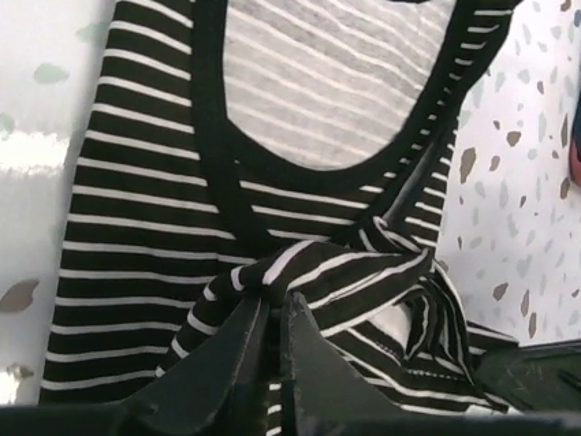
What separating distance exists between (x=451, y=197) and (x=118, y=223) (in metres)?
0.209

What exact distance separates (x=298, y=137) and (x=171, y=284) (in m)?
0.089

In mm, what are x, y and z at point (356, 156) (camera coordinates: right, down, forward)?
(33, -31, 269)

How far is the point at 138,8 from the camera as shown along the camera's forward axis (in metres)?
0.186

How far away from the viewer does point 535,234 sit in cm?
39.5

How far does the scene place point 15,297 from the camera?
177 mm

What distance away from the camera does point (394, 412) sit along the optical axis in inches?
2.85

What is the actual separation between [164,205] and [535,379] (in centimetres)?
17.1

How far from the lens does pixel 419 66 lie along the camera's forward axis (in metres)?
0.294

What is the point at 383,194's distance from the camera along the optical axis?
0.278 metres

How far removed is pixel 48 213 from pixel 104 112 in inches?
1.54

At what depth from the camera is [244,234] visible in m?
0.226

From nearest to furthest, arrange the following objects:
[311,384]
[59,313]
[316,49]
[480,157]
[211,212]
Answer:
[311,384]
[59,313]
[211,212]
[316,49]
[480,157]

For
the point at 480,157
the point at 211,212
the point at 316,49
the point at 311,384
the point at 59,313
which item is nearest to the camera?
the point at 311,384

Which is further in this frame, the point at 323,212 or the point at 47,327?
the point at 323,212

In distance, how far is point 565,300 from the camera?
0.436 meters

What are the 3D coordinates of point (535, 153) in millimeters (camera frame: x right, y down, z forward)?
(180, -47, 385)

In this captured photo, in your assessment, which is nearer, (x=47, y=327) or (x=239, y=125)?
(x=47, y=327)

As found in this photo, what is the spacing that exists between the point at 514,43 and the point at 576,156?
119mm

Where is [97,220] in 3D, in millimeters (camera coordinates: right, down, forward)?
(-67, 1, 186)

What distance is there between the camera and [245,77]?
22.4cm

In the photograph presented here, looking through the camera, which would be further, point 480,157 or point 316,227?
point 480,157

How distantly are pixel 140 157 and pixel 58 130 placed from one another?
0.028 metres
